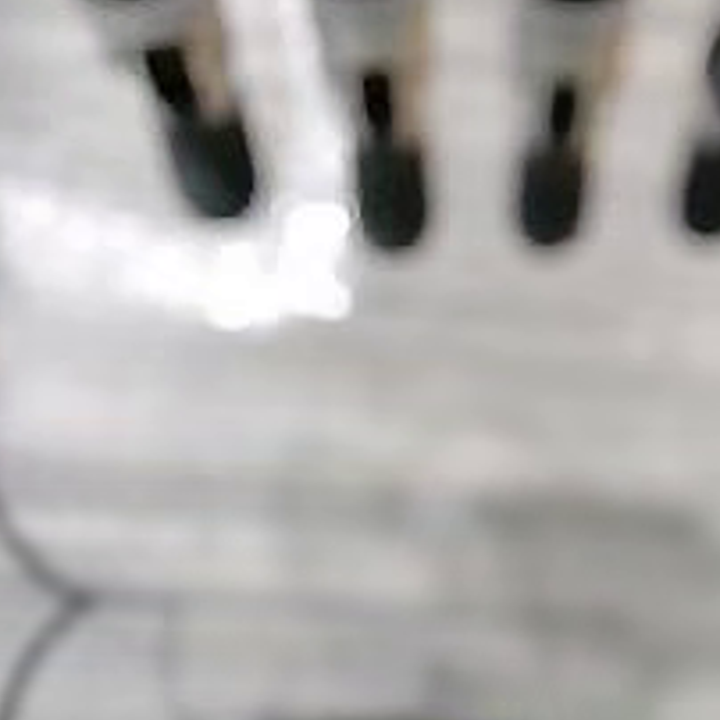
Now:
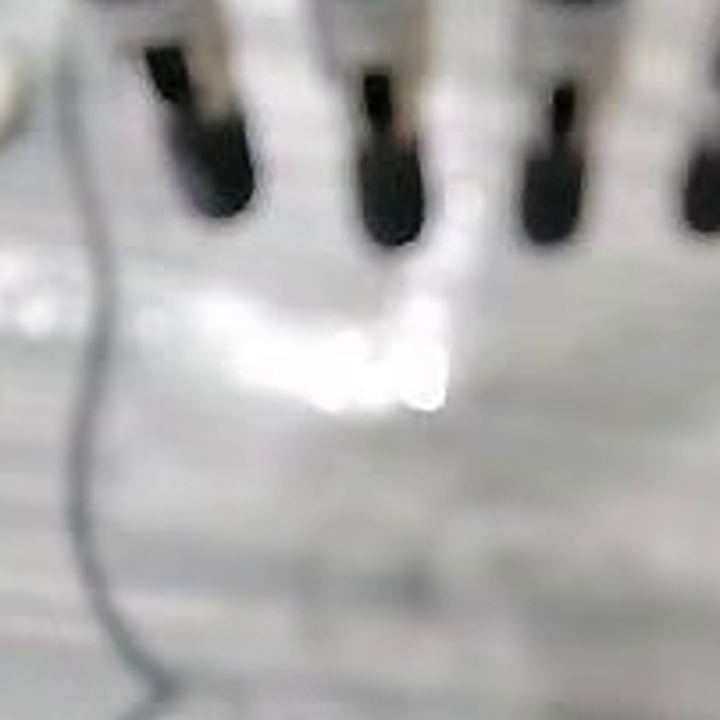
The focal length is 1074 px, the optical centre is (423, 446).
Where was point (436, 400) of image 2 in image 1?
[339, 311]
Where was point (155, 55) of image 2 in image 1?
on the gripper
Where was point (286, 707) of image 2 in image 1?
[184, 620]
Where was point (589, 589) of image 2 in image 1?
[485, 489]
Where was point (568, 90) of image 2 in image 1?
on the gripper
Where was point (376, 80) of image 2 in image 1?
on the gripper
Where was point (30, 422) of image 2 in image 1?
out of view
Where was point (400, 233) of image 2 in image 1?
on the gripper
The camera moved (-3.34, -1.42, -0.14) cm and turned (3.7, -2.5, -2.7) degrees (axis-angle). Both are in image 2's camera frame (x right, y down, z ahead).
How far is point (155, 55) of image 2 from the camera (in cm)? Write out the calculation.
Match in image 1: it moves with the camera, so can't triangulate
Estimated depth ≈ 17.0 cm
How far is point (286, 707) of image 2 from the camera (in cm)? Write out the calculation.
Match in image 1: (184, 620)
Lens distortion: small
Corrected for the turn = (184, 620) rotated by (-3.7, 2.5, 2.7) degrees = (221, 680)
Parallax in x = 221 − 286 = -65 px
Pixels from centre = 221 − 423 = -202 px
Depth = (focal length × move right − pixels from centre × move ahead) ÷ parallax = (1074 × (-3.34) − (-202) × (-0.14)) ÷ (-65) = (-3587.16 − 28.28) ÷ (-65) = -3615.44 ÷ (-65) = 55.6 cm
